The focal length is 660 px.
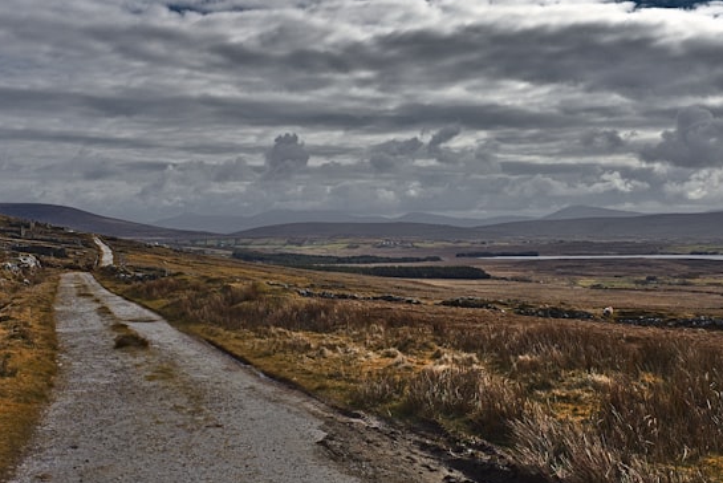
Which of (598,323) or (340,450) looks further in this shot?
(598,323)

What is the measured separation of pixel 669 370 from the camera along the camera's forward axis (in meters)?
18.6

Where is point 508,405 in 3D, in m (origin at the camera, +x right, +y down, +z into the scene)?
(3.24, 3.70, 14.84)

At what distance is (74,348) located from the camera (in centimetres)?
2553

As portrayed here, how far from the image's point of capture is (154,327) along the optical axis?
110 ft

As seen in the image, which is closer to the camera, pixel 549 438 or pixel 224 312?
pixel 549 438

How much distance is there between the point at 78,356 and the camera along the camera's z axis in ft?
78.0

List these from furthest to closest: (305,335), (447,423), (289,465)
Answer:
1. (305,335)
2. (447,423)
3. (289,465)

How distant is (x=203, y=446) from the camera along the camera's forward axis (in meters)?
13.0

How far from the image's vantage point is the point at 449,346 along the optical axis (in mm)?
25615

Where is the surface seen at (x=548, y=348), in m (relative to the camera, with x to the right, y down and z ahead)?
(6.18, 3.63, 22.41)

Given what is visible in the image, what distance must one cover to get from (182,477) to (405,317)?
23846 millimetres

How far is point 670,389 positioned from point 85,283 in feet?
206

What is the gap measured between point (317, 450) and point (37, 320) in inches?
980

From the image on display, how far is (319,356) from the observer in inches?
956

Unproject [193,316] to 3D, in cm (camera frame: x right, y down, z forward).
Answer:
(-977, 438, 3702)

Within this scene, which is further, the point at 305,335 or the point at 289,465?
the point at 305,335

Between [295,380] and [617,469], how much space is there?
11.4 meters

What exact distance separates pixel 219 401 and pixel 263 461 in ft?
18.1

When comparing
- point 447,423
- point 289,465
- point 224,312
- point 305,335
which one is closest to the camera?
point 289,465

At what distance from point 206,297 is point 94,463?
31769mm

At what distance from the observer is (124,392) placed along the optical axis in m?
18.1

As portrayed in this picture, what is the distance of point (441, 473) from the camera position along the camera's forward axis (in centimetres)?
1201
